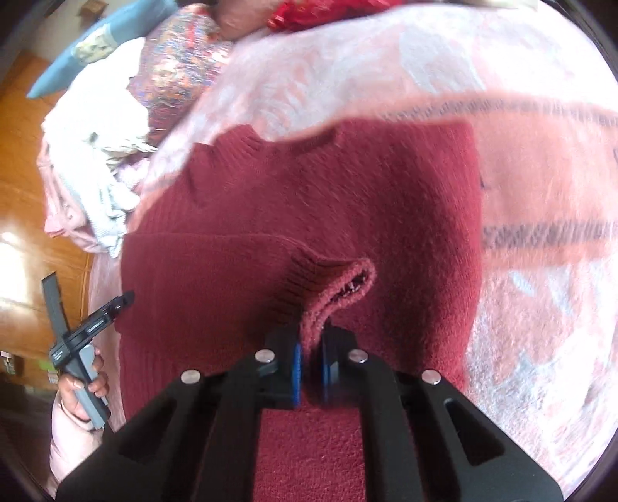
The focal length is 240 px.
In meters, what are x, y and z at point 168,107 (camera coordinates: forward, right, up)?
(0.312, -0.258, 0.265)

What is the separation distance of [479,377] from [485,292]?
0.05 metres

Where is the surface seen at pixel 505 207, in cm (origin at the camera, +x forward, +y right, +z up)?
(10.4, 11.7, 2.8)

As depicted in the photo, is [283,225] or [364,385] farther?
[283,225]

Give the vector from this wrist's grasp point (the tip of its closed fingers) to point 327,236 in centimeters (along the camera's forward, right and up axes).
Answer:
(1.1, 0.9, 4.7)

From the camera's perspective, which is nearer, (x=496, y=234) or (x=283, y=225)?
(x=496, y=234)

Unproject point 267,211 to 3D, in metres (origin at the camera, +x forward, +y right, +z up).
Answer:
(0.172, -0.032, 0.031)

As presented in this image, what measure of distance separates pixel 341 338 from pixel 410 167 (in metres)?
0.09

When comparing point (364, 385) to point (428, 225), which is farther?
point (428, 225)

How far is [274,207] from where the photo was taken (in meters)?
0.17

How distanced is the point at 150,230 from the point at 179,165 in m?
0.12

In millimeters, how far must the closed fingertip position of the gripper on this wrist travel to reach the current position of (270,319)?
28

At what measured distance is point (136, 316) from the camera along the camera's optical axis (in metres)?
0.25

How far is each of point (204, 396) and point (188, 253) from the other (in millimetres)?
170

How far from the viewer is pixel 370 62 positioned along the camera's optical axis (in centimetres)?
18.8

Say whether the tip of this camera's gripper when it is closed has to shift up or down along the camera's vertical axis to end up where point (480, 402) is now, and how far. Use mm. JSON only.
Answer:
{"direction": "down", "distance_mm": 46}

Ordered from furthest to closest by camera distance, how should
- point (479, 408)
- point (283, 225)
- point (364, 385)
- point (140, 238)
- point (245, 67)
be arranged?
1. point (245, 67)
2. point (140, 238)
3. point (283, 225)
4. point (479, 408)
5. point (364, 385)

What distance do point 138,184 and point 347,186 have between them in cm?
54.6

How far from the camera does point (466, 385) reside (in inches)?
3.73

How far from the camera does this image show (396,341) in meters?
0.11

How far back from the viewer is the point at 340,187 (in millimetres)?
144

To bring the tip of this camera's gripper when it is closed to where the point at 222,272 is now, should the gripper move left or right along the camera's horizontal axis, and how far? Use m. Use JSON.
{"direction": "left", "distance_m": 0.067}

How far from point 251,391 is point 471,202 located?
12.7 cm

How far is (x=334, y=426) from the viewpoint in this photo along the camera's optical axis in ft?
0.38

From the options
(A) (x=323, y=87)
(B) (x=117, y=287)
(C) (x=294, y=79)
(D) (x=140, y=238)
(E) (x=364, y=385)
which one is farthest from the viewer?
(B) (x=117, y=287)

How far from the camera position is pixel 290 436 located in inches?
4.90

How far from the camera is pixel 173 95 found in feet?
0.94
